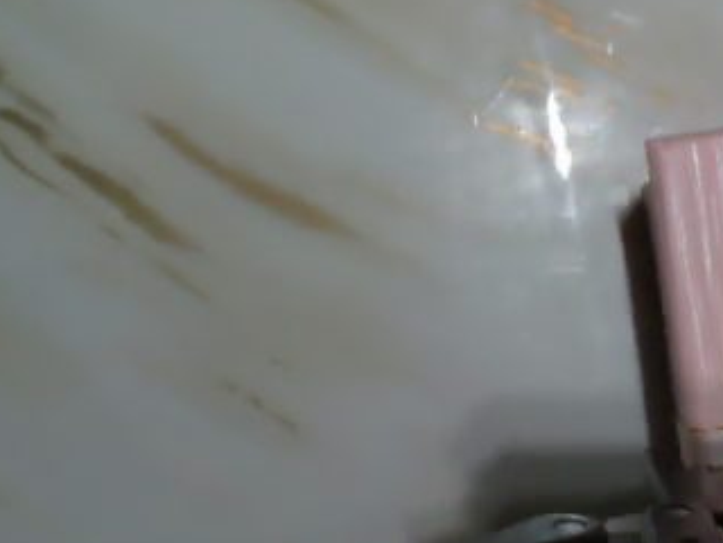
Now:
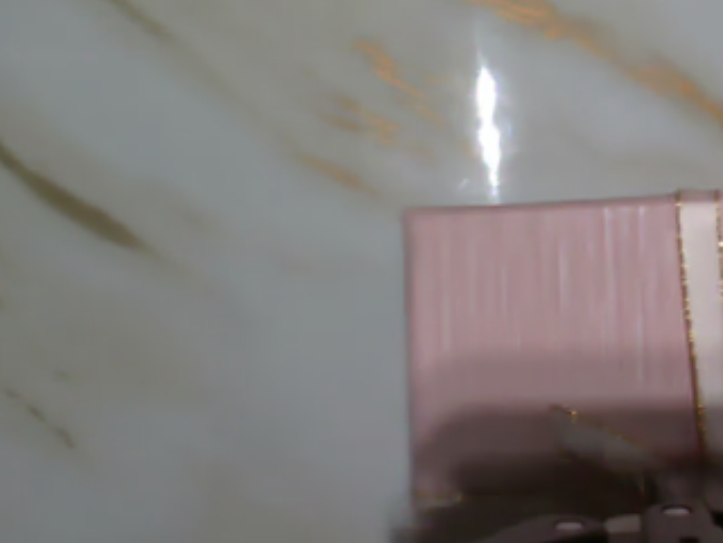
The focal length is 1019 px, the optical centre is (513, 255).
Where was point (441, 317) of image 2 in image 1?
[699, 247]
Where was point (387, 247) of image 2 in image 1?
[583, 204]
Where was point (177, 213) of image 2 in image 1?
[369, 192]
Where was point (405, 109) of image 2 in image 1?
[586, 62]
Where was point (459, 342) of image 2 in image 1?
[721, 270]
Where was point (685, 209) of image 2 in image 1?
out of view
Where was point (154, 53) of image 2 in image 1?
[330, 34]
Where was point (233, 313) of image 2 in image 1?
[435, 286]
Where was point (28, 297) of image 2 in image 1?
[231, 291]
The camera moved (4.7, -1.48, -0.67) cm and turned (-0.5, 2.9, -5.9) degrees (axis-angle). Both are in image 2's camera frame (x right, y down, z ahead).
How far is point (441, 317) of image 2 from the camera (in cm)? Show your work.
Match in image 1: (699, 247)
Lens distortion: small
Corrected for the turn = (699, 247) rotated by (0.5, -2.9, 5.9) degrees = (647, 255)
Disparity in x = 647 − 441 = 206 px
Pixels from centre = 647 − 513 = 134 px
Depth = (focal length × move right − pixels from centre × move ahead) ÷ disparity = (1019 × 4.7 − 134 × (-0.67)) ÷ 206 = (4789.3 − (-89.78)) ÷ 206 = 4879.08 ÷ 206 = 23.7 cm
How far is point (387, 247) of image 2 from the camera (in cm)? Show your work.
Match in image 1: (583, 204)
Lens distortion: small
Corrected for the turn = (583, 204) rotated by (0.5, -2.9, 5.9) degrees = (537, 200)
Disparity in x = 537 − 387 = 150 px
Pixels from centre = 537 − 513 = 24 px
Depth = (focal length × move right − pixels from centre × move ahead) ÷ disparity = (1019 × 4.7 − 24 × (-0.67)) ÷ 150 = (4789.3 − (-16.08)) ÷ 150 = 4805.38 ÷ 150 = 32.0 cm
